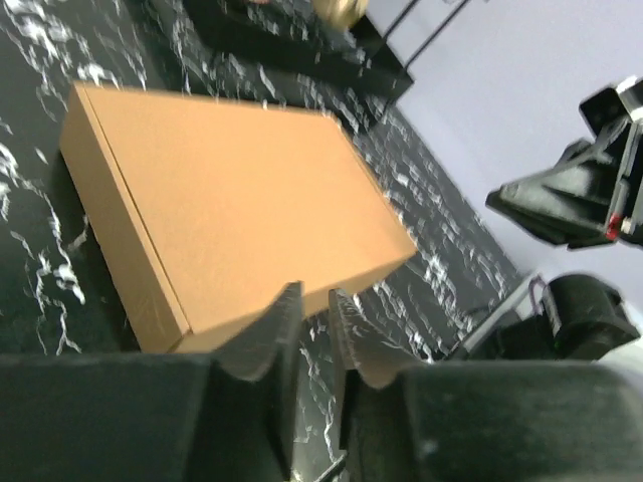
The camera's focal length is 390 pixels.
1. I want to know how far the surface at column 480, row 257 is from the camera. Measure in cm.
Estimated at 62.5cm.
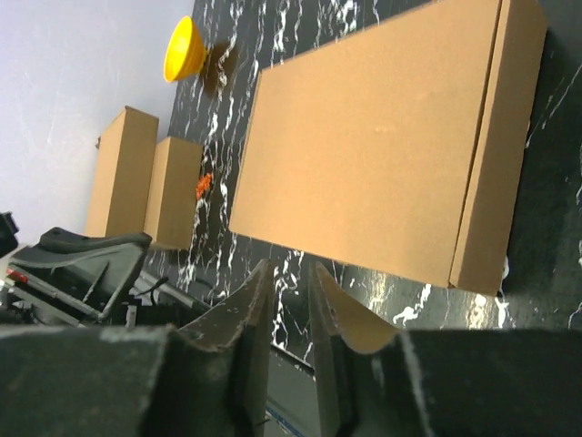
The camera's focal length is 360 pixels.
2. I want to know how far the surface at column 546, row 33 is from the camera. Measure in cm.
Estimated at 23.3cm.
